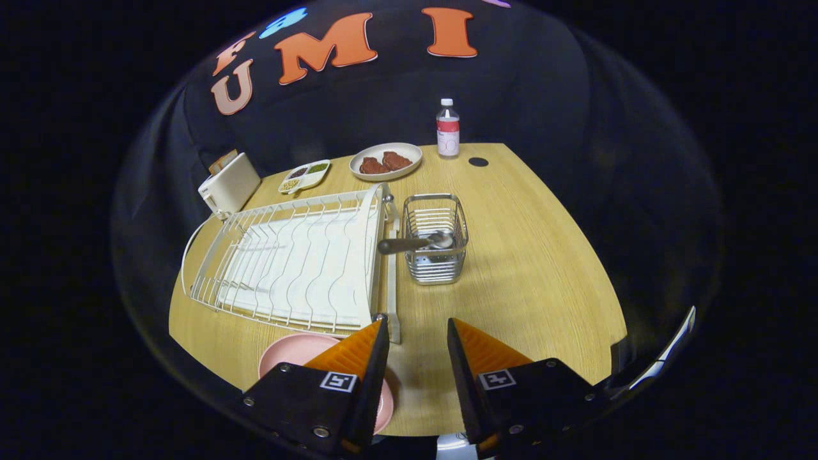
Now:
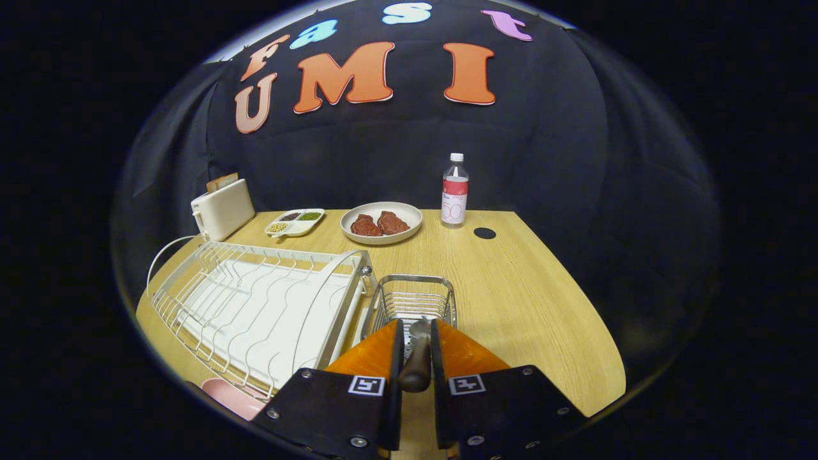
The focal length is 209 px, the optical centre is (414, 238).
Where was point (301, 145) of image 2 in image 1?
[293, 109]
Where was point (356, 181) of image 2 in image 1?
[354, 130]
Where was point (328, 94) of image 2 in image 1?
[312, 64]
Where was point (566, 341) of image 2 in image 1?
[555, 248]
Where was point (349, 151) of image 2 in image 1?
[342, 106]
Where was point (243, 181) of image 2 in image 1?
[243, 154]
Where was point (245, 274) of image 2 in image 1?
[279, 230]
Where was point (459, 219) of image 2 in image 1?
[454, 151]
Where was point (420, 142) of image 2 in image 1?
[408, 90]
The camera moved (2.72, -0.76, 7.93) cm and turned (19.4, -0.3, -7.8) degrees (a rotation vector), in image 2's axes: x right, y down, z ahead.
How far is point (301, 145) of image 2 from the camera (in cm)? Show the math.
Match in image 1: (293, 109)
Lens distortion: too large to triangulate
Depth: about 55.6 cm
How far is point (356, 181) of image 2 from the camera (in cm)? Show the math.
Match in image 1: (354, 130)
Lens distortion: too large to triangulate
Depth: about 61.9 cm
